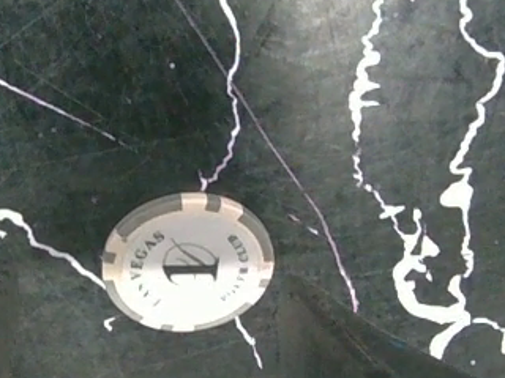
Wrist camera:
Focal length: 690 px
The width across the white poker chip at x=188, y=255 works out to 0.040 meters.
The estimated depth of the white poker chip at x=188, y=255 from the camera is 0.158 meters.
